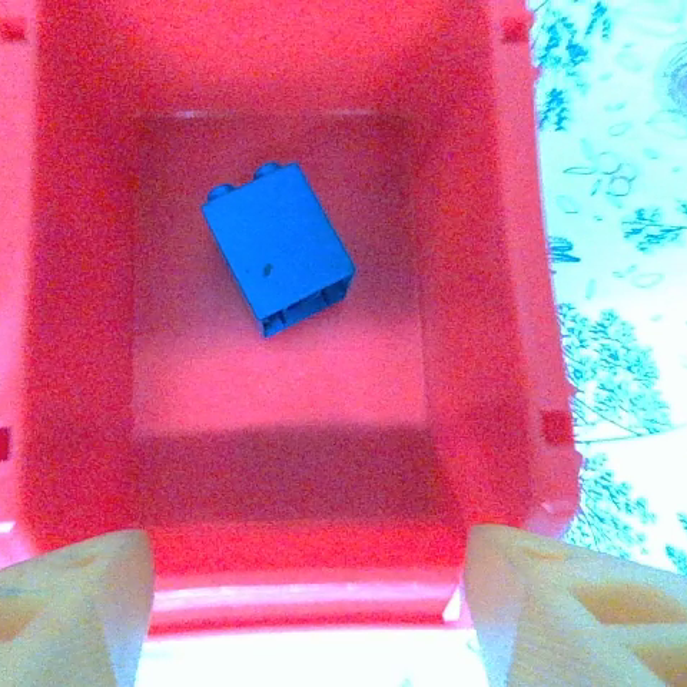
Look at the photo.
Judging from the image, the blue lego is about 1.9 in long.
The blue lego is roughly 1.2 in across.
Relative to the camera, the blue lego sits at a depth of 6.3 in.
